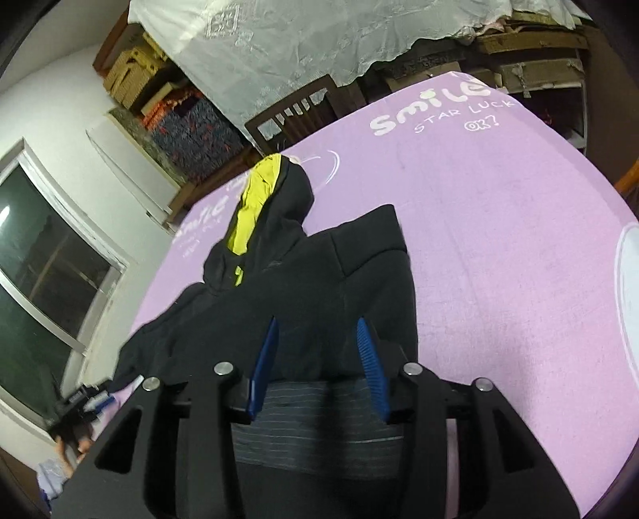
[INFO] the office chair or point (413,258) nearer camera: can't see any office chair
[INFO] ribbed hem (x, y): (312,423)
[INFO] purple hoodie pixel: no purple hoodie visible
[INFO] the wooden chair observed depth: 795 mm
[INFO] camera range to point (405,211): 240 mm
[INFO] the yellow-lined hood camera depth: 370 mm
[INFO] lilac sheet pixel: (499,240)
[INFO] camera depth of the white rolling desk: not in view
